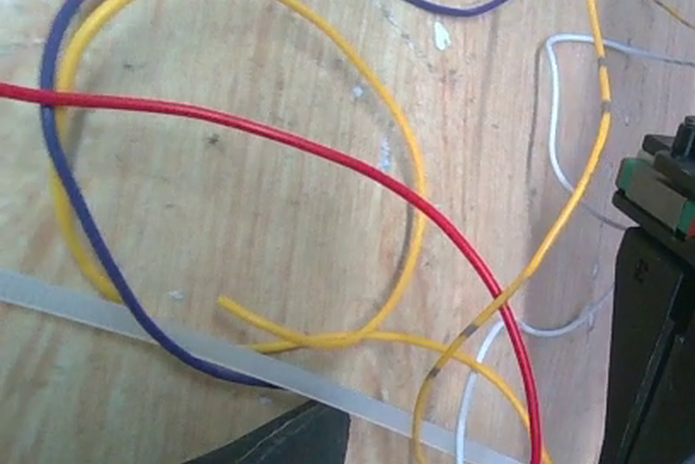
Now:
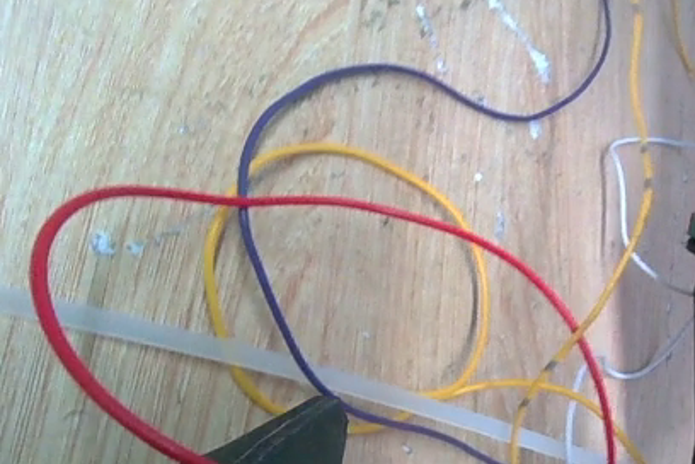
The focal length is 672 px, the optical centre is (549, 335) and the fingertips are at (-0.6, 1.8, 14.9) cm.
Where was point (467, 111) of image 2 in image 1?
out of view
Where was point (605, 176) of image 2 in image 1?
[530, 110]
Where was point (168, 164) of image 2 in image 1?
out of view
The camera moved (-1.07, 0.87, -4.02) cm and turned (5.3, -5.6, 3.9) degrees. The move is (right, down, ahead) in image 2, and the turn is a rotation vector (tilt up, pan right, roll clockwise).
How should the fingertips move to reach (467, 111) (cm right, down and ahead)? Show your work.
Match in image 1: out of view, so can't triangulate
Depth ≈ 20.3 cm
Right of the camera = (x - centre x) * depth / focal length = (467 - 549) * 20.3 / 672 = -2.5 cm
Down from the camera = (y - centre y) * depth / focal length = (111 - 335) * 20.3 / 672 = -6.8 cm
From the fingertips = (right, down, depth) - fingertips = (-2.5, -6.8, 20.3) - (-0.6, 1.8, 14.9) = (-1.9, -8.6, 5.4) cm
Would closing now pinch that exact spot? no
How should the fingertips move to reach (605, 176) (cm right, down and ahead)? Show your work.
Match in image 1: (530, 110)
Lens distortion: small
Without the rotation = (530, 110) rotated by (-5.3, 5.6, -3.9) degrees = (583, 177)
Disparity in x = 583 - 605 = -22 px
Pixels from centre = 583 - 549 = 34 px
Depth = (focal length * move right - pixels from centre * move ahead) / disparity = (672 * (-1.07) - 34 * (-4.02)) / (-22) = (-719.04 - (-136.68)) / (-22) = -582.36 / (-22) = 26.5 cm
Right of the camera = (x - centre x) * depth / focal length = (605 - 549) * 26.5 / 672 = 2.2 cm
Down from the camera = (y - centre y) * depth / focal length = (176 - 335) * 26.5 / 672 = -6.3 cm
From the fingertips = (right, down, depth) - fingertips = (2.2, -6.3, 26.5) - (-0.6, 1.8, 14.9) = (2.8, -8.1, 11.6) cm
Would closing now pinch that exact spot? no
